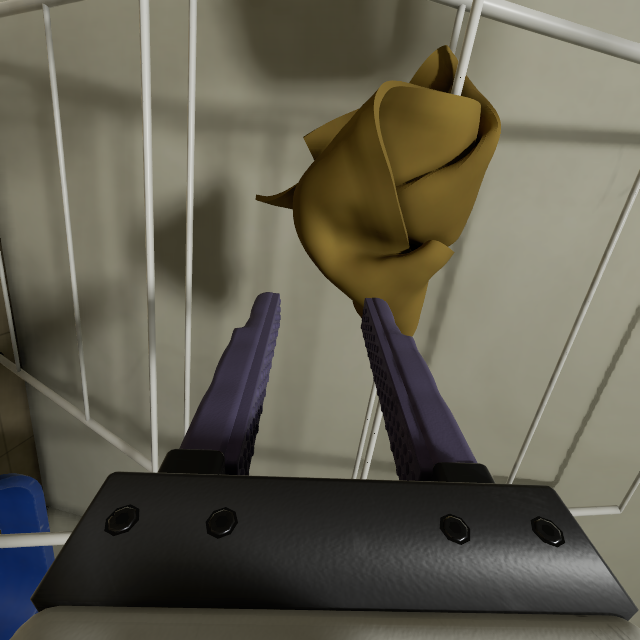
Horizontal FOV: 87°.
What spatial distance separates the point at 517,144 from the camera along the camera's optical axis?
516 millimetres

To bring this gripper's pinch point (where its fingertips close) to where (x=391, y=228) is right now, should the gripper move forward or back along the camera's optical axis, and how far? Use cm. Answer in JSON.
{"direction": "forward", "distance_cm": 4.0}

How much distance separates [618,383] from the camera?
0.600 meters

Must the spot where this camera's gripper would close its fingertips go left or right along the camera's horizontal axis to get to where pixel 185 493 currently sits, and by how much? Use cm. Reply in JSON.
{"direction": "left", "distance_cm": 2.3}

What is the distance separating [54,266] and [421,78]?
80.9 centimetres

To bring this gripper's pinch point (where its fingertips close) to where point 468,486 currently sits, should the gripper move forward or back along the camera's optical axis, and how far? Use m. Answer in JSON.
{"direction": "back", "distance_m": 0.107}

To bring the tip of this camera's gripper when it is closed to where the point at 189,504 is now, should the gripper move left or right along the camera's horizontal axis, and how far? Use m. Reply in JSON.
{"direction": "left", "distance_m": 0.022}

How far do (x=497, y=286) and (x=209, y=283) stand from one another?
538 millimetres

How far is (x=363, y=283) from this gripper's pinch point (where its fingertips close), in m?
0.072

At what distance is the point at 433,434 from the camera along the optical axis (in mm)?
85

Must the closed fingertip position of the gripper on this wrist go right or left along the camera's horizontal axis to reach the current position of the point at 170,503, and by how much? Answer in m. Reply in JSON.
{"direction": "left", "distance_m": 0.025}

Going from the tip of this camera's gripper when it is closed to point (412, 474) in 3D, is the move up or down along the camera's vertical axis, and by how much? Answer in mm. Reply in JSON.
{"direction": "down", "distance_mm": 42}

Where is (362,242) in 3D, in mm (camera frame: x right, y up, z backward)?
(29, 53, -232)

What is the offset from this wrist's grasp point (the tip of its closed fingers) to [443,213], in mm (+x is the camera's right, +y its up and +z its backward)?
(78, 64, -47)

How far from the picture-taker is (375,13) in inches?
19.51

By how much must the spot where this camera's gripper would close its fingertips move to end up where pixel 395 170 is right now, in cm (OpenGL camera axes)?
(4.7, 9.0, -4.5)

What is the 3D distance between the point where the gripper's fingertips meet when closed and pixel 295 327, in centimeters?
50.7

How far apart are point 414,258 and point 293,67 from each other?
489 millimetres

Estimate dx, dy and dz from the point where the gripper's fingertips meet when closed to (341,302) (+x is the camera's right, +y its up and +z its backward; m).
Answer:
(0.040, 0.029, -0.472)

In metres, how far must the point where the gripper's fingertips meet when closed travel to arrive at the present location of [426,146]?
0.130
